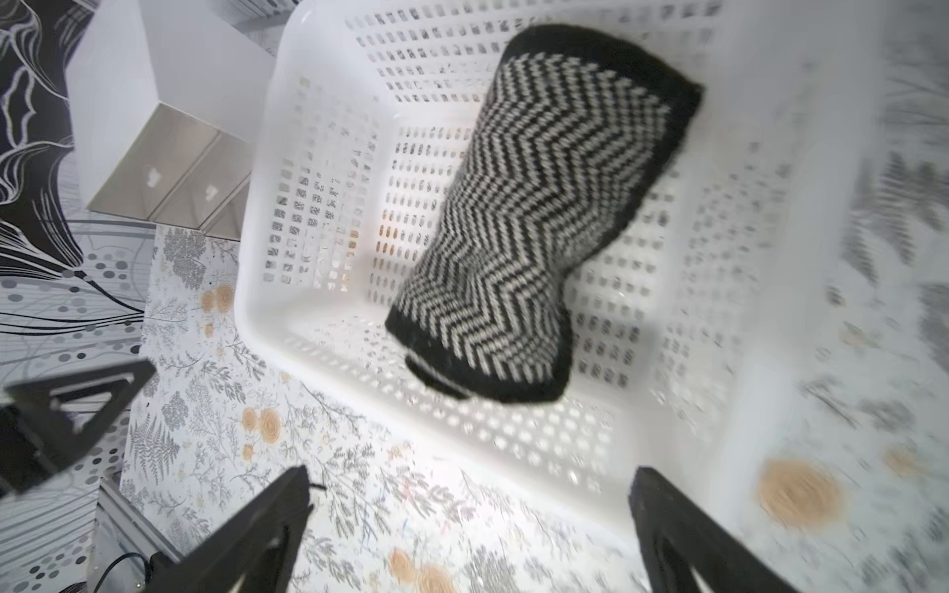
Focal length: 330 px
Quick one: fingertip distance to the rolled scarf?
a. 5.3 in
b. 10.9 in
a.
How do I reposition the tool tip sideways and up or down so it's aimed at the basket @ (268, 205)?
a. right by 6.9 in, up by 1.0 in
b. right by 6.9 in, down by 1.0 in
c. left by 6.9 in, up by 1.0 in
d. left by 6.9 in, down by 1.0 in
c.
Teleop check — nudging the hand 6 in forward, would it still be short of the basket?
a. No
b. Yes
b.
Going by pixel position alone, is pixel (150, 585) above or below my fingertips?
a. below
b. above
a.
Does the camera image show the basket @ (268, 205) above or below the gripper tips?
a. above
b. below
a.
